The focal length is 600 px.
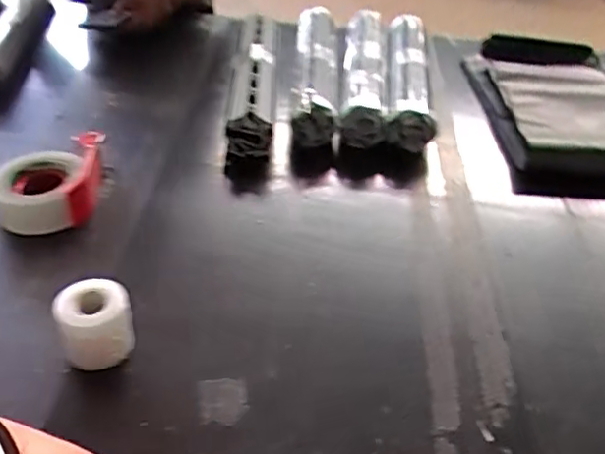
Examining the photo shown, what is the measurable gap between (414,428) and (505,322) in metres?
0.169

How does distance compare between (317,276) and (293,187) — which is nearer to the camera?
(317,276)

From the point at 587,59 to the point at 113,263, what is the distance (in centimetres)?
100.6

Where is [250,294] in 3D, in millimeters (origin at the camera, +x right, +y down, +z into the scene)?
(-60, 77, 690)

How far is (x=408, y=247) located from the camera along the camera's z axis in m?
0.755

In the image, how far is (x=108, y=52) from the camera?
3.917 feet

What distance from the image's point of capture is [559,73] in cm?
115.9

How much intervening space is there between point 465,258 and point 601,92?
21.37 inches

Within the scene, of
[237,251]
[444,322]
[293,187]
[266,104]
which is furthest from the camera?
[266,104]

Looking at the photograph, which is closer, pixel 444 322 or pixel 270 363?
pixel 270 363

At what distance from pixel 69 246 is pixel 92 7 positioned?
1.971 ft

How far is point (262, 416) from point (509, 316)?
296mm

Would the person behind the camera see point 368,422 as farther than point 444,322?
No

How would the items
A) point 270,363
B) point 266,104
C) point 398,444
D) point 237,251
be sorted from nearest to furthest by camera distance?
point 398,444
point 270,363
point 237,251
point 266,104

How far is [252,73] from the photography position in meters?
1.024

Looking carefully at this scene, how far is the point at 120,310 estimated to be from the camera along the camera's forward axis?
0.584m

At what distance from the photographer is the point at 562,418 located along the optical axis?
1.935ft

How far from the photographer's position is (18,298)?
0.679 m

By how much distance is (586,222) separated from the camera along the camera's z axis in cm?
84.9

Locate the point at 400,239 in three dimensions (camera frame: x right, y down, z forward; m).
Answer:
(0.125, 0.016, 0.765)

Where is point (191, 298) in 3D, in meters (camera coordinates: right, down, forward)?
(-0.129, 0.083, 0.701)

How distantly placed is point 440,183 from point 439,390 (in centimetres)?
39.5

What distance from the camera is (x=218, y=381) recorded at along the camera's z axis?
1.961 feet
